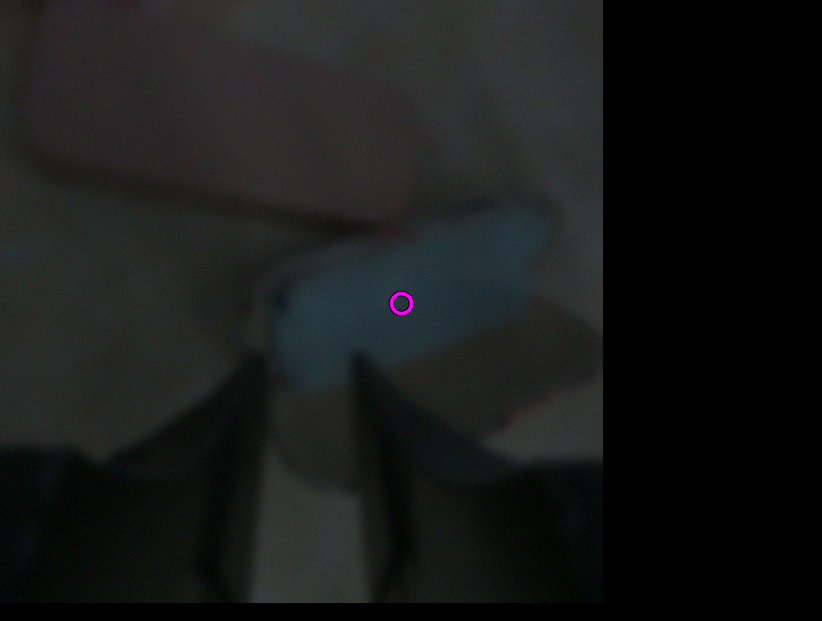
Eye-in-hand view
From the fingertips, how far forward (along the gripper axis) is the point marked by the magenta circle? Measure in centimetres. about 6.6 cm
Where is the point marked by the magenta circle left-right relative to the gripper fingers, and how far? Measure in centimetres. right 4.2 cm
